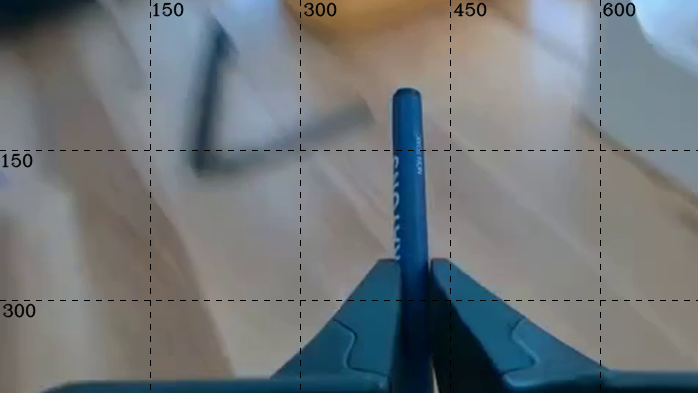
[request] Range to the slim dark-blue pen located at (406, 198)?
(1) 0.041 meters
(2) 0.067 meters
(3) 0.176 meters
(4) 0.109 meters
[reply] (4) 0.109 meters
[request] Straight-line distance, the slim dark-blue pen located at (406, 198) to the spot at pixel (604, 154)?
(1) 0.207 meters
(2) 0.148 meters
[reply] (2) 0.148 meters
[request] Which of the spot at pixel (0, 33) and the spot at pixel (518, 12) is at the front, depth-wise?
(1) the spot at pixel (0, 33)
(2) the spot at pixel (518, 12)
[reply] (2) the spot at pixel (518, 12)
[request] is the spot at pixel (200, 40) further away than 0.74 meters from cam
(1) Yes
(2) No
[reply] (2) No
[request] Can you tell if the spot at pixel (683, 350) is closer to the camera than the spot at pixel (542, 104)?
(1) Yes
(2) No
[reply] (1) Yes
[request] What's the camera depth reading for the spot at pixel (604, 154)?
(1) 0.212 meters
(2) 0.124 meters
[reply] (1) 0.212 meters
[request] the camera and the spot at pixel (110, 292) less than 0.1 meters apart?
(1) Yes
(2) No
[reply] (2) No
